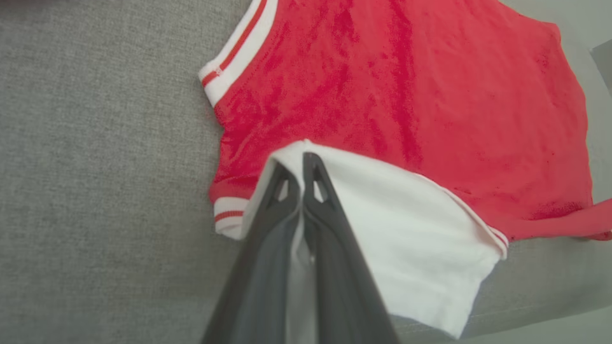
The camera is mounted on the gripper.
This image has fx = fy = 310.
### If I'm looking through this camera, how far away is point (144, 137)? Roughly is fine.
0.14 m.

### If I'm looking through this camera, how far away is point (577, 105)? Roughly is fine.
0.36 m.

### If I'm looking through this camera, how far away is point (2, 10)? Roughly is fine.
0.12 m.

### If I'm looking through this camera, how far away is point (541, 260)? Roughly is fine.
0.31 m.

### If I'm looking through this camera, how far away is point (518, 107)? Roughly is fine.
0.31 m.

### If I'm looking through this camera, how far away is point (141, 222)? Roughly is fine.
0.14 m.

